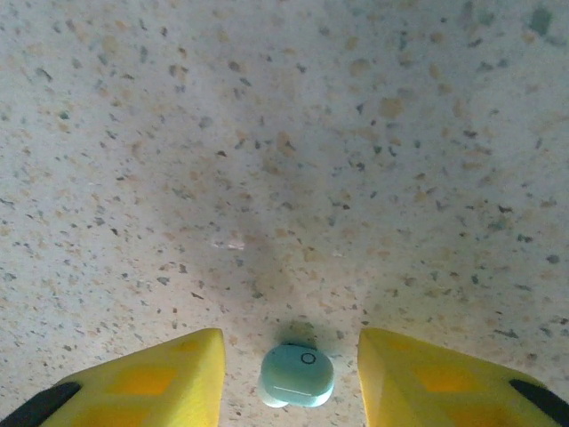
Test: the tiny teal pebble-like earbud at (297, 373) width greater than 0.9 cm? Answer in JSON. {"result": true}
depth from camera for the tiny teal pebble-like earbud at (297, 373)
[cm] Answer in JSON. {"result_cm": 9.6}
